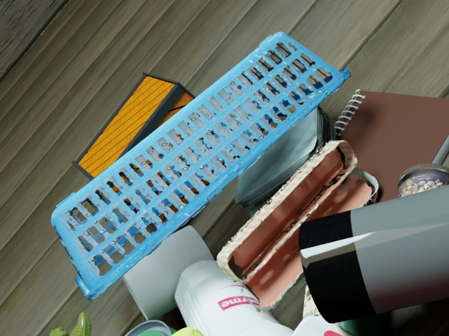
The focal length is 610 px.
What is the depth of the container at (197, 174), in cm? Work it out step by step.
Opposite edges: (69, 258), (314, 54)
Real size across the view ≈ 37.1 cm
Apparent size = √((314 - 69)² + (258 - 54)²) = 319 px
Distance = focal length · real size / apparent size = 610 · 37.1 / 319 = 70.9 cm
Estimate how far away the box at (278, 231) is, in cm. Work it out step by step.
Opposite edges: (353, 150), (233, 279)
Real size across the view ≈ 17.2 cm
Apparent size = √((353 - 233)² + (279 - 150)²) = 176 px
Distance = focal length · real size / apparent size = 610 · 17.2 / 176 = 59.6 cm
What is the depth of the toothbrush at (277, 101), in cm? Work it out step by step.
Opposite edges: (237, 99), (324, 99)
Real size across the view ≈ 12.7 cm
Apparent size = 324 - 237 = 87 px
Distance = focal length · real size / apparent size = 610 · 12.7 / 87 = 89.0 cm
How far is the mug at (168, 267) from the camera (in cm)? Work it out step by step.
Opposite edges: (135, 302), (205, 243)
Real size across the view ≈ 11.1 cm
Apparent size = √((205 - 135)² + (302 - 243)²) = 92 px
Distance = focal length · real size / apparent size = 610 · 11.1 / 92 = 73.6 cm
